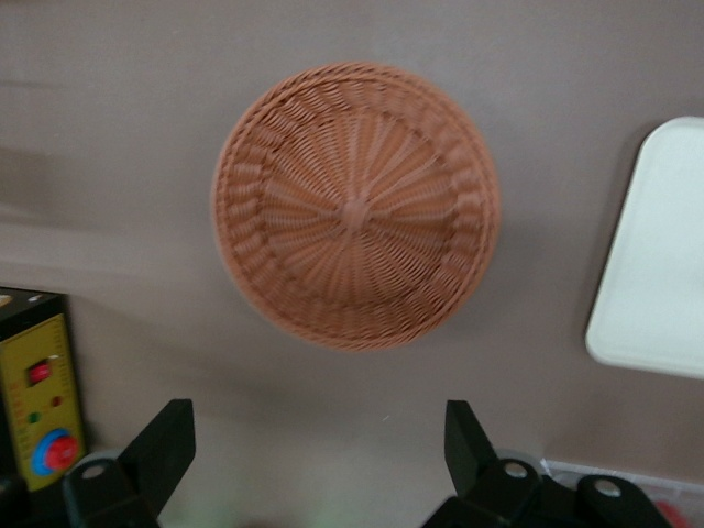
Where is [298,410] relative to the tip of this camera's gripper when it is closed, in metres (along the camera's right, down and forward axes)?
(-0.064, 0.139, 0.413)

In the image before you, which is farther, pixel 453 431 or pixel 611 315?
pixel 611 315

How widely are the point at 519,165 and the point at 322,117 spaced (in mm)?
214

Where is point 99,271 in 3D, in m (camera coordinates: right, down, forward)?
(-0.336, 0.002, 0.558)

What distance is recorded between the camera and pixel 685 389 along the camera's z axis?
0.493 metres

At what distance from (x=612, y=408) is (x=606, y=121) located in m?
0.334

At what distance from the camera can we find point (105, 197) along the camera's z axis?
527mm

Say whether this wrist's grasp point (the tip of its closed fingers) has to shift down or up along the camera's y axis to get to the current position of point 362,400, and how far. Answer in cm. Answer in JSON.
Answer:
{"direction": "down", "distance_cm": 11.9}

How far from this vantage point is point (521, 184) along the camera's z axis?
45.5 cm

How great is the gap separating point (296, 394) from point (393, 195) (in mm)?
294

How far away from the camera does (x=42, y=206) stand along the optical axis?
1.780ft

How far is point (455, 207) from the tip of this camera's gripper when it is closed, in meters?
0.336

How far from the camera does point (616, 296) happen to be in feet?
1.546

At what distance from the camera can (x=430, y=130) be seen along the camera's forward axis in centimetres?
42.9

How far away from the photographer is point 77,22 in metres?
0.472

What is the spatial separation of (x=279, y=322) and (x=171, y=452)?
1.133ft

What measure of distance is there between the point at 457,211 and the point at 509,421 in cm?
28.1

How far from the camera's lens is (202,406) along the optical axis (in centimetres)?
59.6

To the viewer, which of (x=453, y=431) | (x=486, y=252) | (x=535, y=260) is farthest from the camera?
(x=535, y=260)

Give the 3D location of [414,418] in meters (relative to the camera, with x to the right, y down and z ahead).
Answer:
(0.077, 0.194, 0.555)

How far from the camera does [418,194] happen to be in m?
0.464

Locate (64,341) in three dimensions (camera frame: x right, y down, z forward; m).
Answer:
(-0.393, 0.097, 0.574)

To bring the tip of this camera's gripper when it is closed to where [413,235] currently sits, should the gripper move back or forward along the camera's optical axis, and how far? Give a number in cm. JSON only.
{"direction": "forward", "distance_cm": 31.2}

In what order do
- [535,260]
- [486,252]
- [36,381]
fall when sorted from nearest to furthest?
[486,252] → [535,260] → [36,381]

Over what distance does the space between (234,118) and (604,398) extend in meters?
0.545

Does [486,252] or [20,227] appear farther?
[20,227]

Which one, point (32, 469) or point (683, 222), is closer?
point (683, 222)
